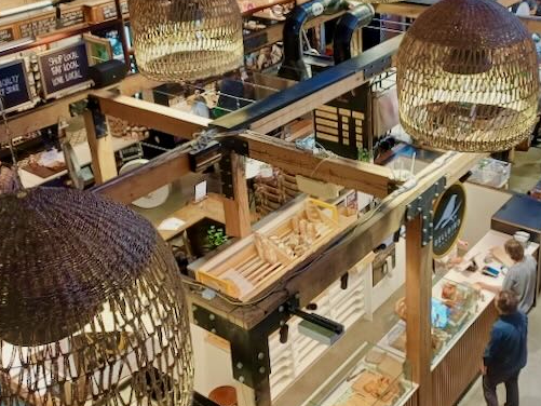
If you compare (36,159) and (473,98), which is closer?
(473,98)

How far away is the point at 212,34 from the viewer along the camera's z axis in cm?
447

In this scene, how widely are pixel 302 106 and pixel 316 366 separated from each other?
192 cm

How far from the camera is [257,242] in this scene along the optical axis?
6.57 metres

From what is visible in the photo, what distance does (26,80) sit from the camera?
9.38m

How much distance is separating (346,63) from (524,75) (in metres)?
2.97

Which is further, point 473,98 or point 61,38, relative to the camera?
point 61,38

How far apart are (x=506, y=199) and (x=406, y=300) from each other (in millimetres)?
3323

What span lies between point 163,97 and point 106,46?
101 centimetres

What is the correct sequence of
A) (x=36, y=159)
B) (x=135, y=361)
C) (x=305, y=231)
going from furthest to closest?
(x=36, y=159), (x=305, y=231), (x=135, y=361)

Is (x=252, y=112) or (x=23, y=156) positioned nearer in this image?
(x=252, y=112)

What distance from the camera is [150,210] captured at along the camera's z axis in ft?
28.9

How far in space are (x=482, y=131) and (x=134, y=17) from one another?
2.04 m

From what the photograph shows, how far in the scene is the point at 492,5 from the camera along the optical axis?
3581 mm

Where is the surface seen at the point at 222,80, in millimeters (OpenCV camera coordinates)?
(-597, -1545, 9991)

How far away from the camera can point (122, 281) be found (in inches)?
70.5

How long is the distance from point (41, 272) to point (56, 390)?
0.26 meters

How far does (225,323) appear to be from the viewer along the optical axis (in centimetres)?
393

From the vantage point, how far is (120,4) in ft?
39.1

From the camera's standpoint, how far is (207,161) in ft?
18.2

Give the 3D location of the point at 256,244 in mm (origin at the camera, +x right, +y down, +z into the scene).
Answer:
(-117, 351, 6583)

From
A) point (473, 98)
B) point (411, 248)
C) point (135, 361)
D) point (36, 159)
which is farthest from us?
point (36, 159)

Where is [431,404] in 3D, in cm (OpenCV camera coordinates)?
(129, 161, 614)
